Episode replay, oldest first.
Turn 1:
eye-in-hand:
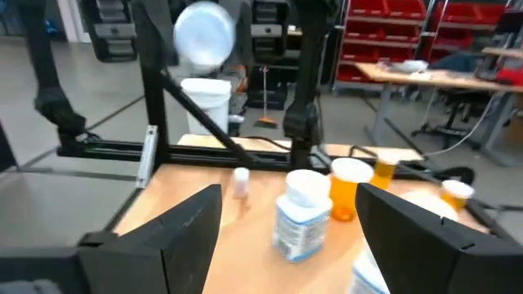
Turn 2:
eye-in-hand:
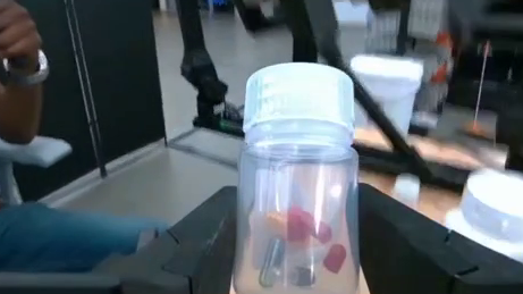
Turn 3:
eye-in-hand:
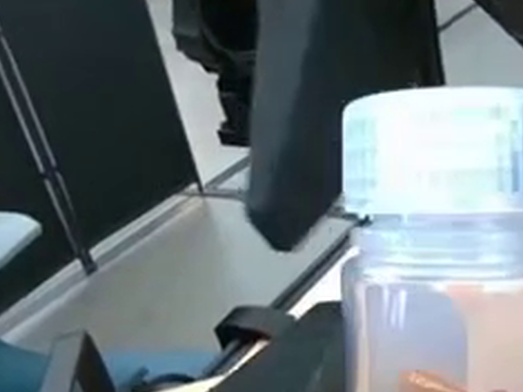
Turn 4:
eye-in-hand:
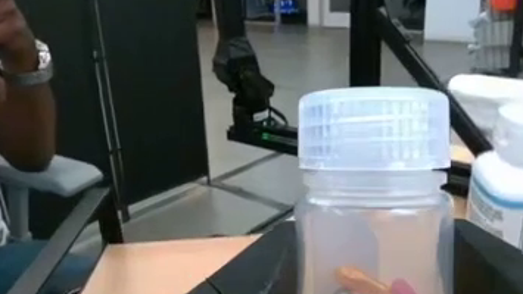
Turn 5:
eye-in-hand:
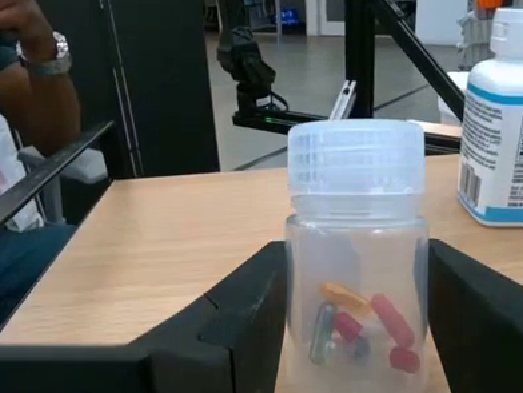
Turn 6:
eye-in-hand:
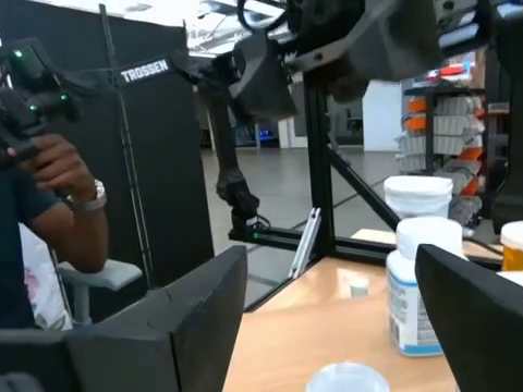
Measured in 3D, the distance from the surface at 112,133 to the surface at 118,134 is 3 centimetres.
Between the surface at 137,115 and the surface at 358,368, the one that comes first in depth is the surface at 358,368.
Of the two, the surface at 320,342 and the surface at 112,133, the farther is the surface at 112,133.
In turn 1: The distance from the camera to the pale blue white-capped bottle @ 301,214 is 23 centimetres.
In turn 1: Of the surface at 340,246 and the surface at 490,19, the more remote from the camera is the surface at 490,19.
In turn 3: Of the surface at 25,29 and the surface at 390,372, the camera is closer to the surface at 390,372.
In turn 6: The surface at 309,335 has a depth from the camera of 25 centimetres.
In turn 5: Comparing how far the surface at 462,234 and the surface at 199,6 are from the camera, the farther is the surface at 199,6.
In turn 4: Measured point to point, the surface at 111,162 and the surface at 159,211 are 37 centimetres apart.
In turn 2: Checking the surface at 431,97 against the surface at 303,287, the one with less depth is the surface at 303,287.
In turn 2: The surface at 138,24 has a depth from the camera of 222 centimetres.
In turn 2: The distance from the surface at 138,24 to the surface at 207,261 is 240 centimetres.
